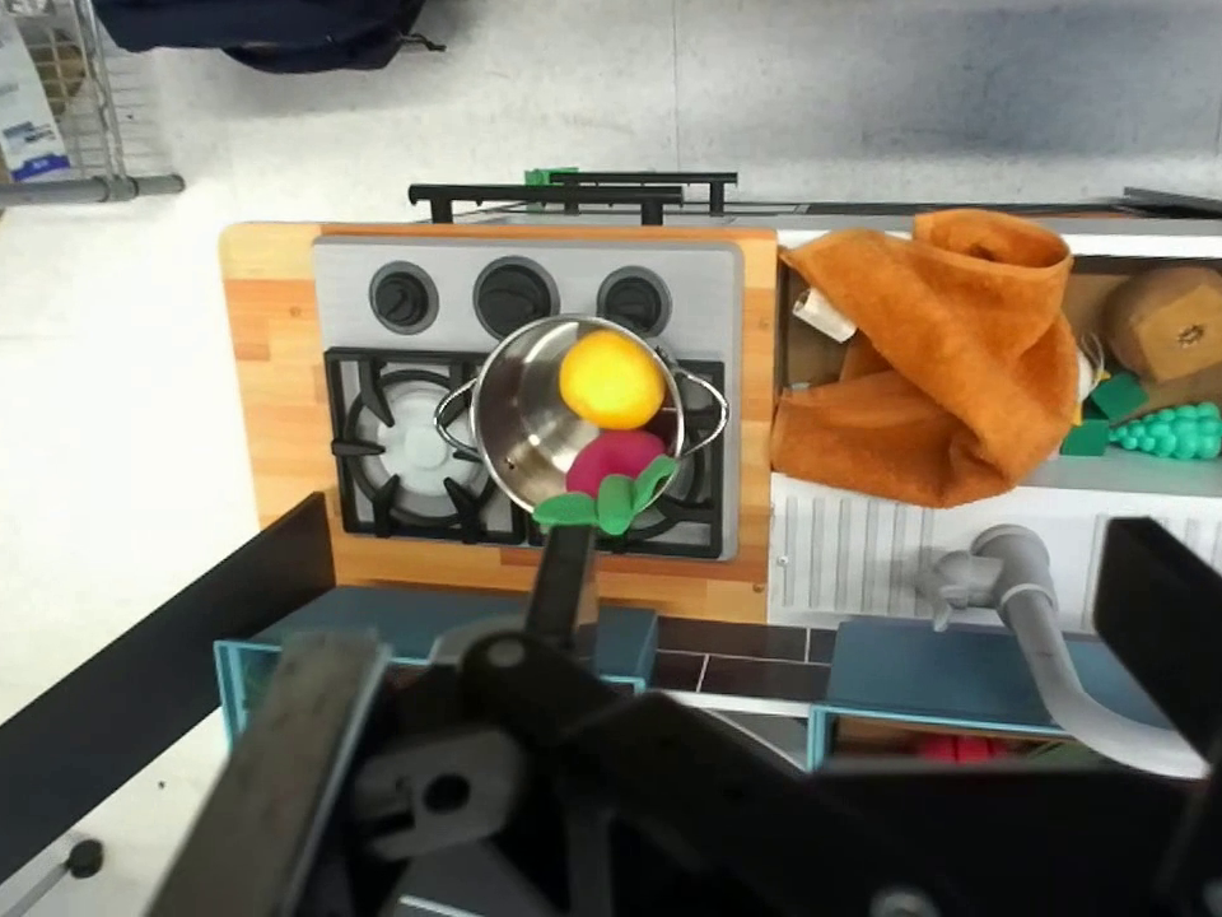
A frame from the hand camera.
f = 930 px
Input: I'm about to grab the yellow round toy. How wide is it?
Output: around 62 mm
Input: Estimate the camera's range to the plushy.
Output: around 549 mm
Input: How far off is the pot at (523, 414) from the yellow round toy at (612, 381)?
Output: around 82 mm
